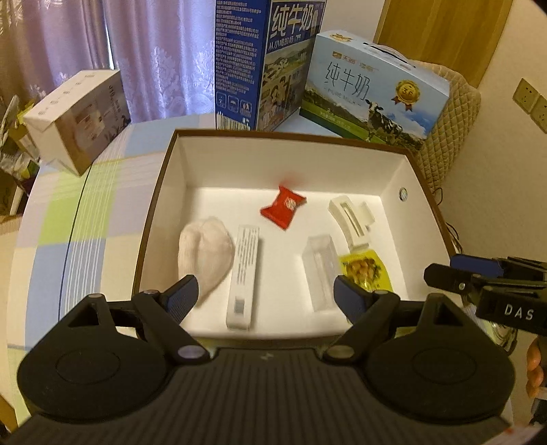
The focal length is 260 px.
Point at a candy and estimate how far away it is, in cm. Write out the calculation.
Pixel: (283, 206)
Edges: (272, 222), (293, 191)
Size in the image = sqrt((293 - 272)^2 + (222 - 191)^2) = 37 px
Actual size ≈ 5.8 cm
Distance = focal length * actual size / size in the image = 260 * 5.8 / 37 = 40.8 cm
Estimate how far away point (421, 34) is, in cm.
42.3
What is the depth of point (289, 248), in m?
0.358
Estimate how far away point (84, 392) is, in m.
0.036
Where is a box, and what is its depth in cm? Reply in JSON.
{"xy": [161, 205], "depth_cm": 26.1}
